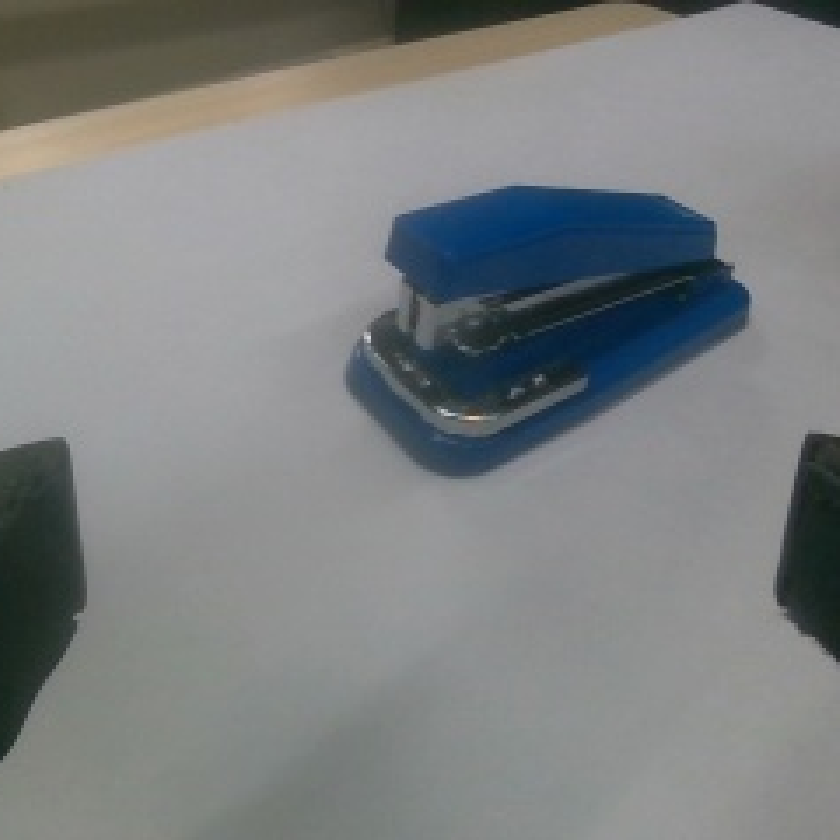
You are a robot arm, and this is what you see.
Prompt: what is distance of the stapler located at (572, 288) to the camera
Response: 21.6 centimetres

